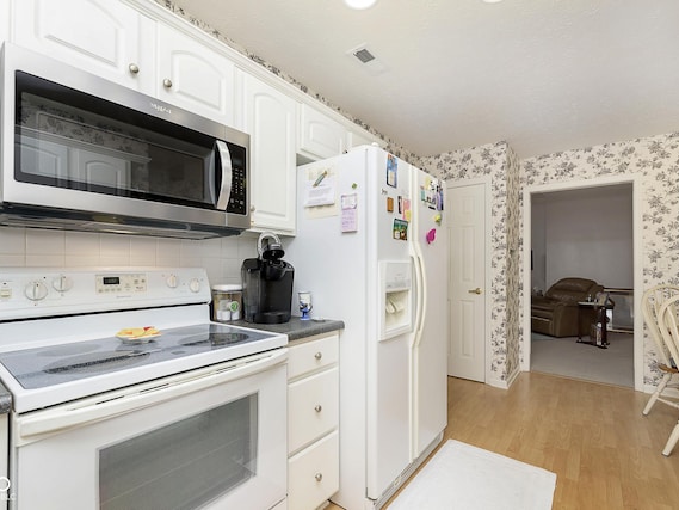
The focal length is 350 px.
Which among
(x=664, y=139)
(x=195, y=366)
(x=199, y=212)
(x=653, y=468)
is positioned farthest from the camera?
(x=664, y=139)

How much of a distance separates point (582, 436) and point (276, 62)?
318 cm

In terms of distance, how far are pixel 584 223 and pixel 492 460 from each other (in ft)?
21.3

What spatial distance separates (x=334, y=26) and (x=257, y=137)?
72 cm

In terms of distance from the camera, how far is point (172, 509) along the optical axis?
3.39 ft

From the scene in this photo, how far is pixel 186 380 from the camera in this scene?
1033mm

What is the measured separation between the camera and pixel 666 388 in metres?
3.13

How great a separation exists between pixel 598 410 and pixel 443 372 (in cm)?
157

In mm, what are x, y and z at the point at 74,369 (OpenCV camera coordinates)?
(-713, 309, 937)

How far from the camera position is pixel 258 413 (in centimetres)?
127

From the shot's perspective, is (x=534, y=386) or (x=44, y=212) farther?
(x=534, y=386)

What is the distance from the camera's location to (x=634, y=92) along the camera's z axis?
2.41m

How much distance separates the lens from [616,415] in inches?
106

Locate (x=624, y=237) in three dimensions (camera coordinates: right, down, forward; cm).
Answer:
(536, -33, 646)

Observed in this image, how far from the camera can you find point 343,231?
1699mm

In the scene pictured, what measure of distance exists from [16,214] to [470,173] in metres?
3.55

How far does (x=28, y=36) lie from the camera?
3.42 ft

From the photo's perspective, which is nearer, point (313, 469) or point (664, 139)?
point (313, 469)

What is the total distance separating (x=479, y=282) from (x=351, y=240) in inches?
92.7

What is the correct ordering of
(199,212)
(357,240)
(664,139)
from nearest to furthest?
(199,212) < (357,240) < (664,139)

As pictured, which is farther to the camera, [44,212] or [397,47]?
[397,47]

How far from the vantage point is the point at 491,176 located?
3.47m

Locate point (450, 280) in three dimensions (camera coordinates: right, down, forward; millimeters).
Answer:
(1203, 273, 3738)
